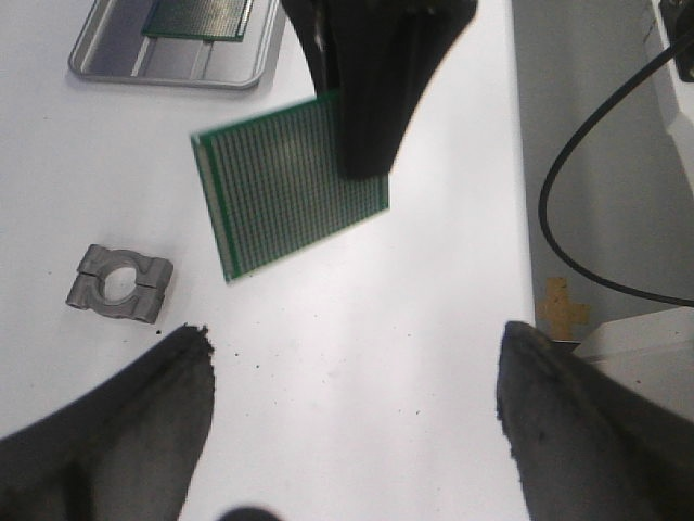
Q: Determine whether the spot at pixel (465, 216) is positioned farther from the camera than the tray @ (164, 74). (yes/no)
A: no
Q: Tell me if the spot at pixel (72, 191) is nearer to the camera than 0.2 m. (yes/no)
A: no
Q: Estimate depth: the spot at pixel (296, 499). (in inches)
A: Maybe 10.5 in.
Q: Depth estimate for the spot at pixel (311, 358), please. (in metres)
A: Maybe 0.299 m.
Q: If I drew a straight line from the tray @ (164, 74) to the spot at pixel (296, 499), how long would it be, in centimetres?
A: 30.4 cm or so.
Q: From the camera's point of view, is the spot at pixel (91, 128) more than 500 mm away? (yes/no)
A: no
